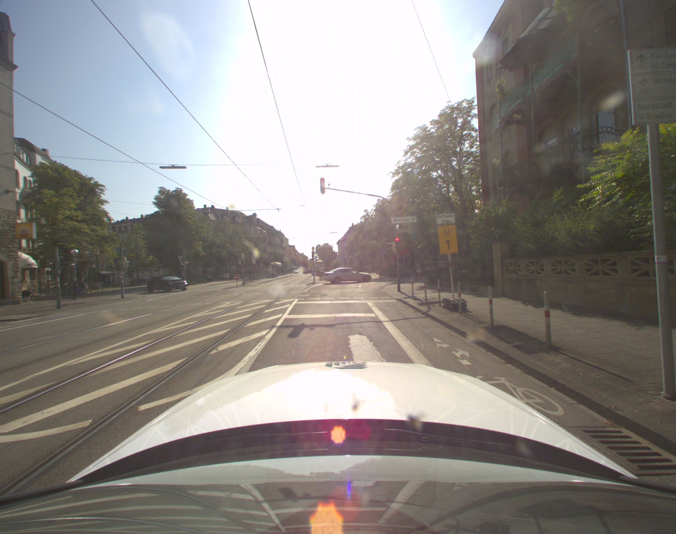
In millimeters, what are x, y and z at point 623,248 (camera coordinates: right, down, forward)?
(6580, -402, 5931)

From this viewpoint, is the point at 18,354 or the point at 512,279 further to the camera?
the point at 512,279

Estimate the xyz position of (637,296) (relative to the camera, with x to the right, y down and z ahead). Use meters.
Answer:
(6.25, 0.64, 5.36)

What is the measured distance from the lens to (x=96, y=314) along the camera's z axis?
1169cm

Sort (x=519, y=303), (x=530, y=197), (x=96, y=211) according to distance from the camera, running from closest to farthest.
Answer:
(x=519, y=303) → (x=530, y=197) → (x=96, y=211)

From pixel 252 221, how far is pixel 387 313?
7659 cm

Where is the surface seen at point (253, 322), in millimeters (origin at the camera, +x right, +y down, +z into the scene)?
(-2532, 1614, 7206)

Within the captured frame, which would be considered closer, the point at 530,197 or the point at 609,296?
the point at 609,296

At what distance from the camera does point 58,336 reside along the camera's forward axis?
711 centimetres

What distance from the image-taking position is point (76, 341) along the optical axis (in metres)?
6.17

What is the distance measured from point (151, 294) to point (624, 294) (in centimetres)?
2916

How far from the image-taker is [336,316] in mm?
7989

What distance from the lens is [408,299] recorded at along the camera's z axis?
35.3 feet

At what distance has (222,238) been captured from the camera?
168 feet

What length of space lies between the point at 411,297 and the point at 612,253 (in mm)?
6495

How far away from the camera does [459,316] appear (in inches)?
289

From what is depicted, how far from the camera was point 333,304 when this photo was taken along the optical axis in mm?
10414

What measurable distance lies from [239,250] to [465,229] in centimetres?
4955

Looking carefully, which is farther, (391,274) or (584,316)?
(391,274)

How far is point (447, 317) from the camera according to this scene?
743 centimetres

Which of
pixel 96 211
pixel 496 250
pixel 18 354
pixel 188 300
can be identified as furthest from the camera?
pixel 96 211

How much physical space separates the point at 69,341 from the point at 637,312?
42.4ft

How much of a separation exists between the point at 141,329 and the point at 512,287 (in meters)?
11.8
